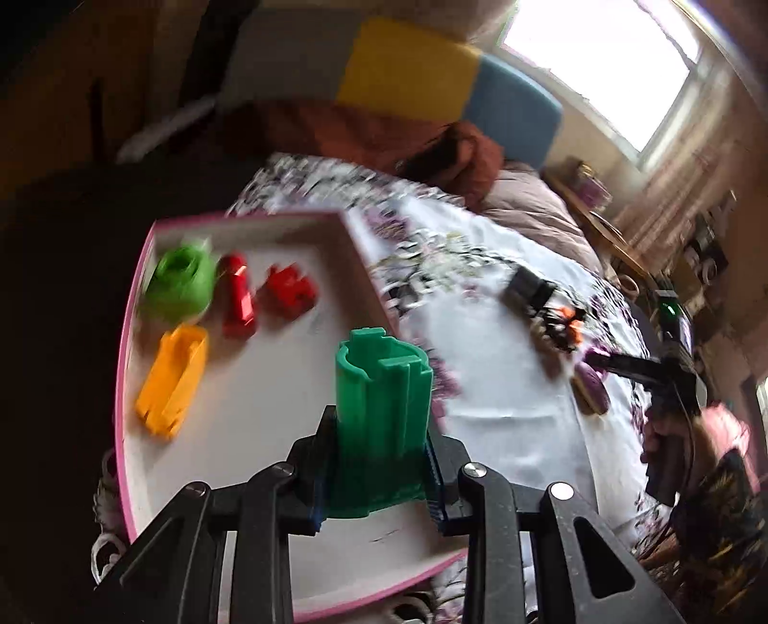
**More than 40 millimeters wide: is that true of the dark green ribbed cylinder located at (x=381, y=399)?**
no

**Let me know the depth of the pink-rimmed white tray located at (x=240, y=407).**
roughly 165 millimeters

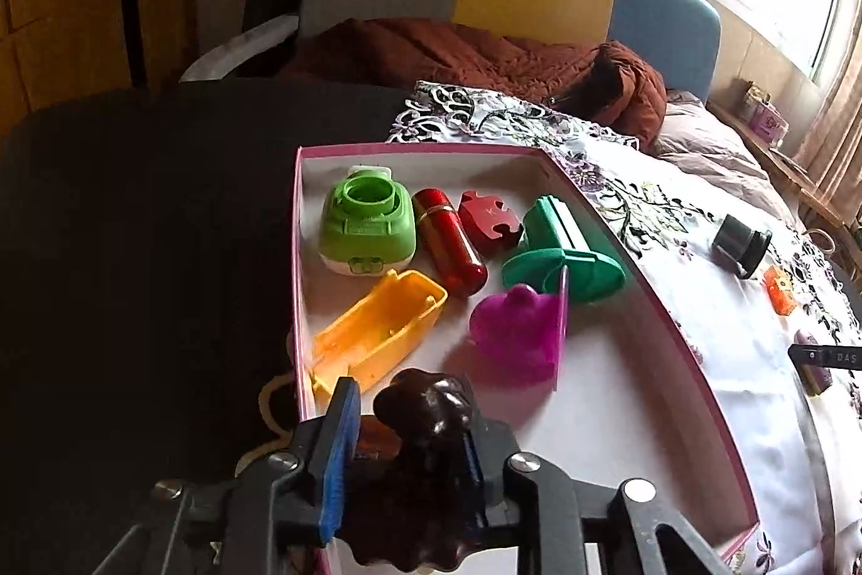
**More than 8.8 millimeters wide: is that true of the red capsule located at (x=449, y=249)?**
yes

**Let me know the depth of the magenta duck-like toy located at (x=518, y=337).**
roughly 155 millimeters

